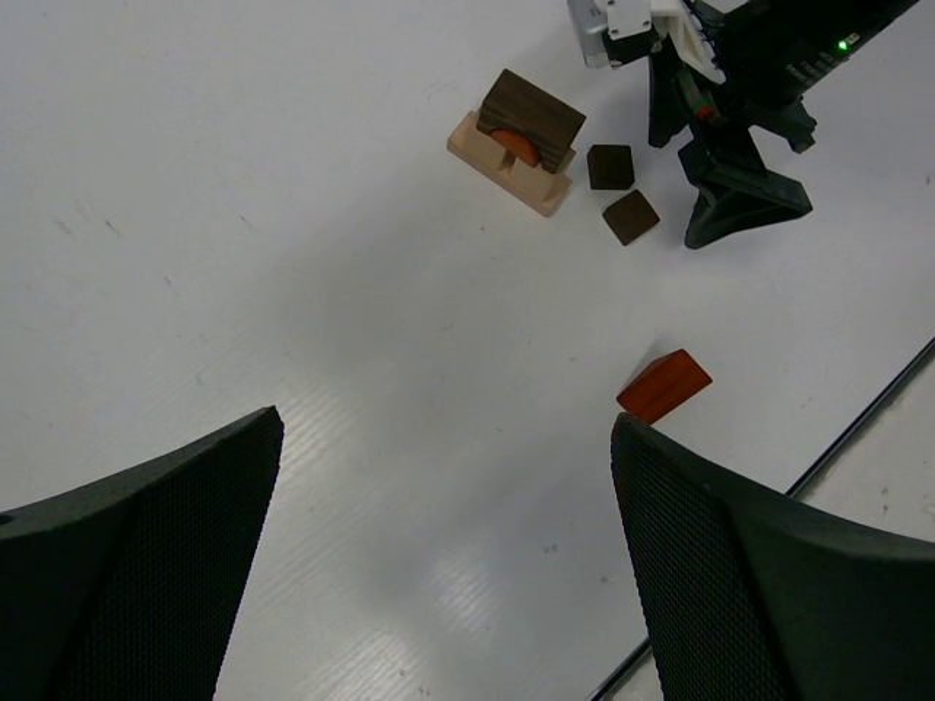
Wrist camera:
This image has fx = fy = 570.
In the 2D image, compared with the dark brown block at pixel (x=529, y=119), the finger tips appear lower.
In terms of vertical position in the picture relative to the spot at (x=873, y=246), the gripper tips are further down.
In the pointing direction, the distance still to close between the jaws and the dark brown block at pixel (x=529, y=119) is 24.6 cm.
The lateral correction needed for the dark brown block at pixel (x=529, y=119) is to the right.
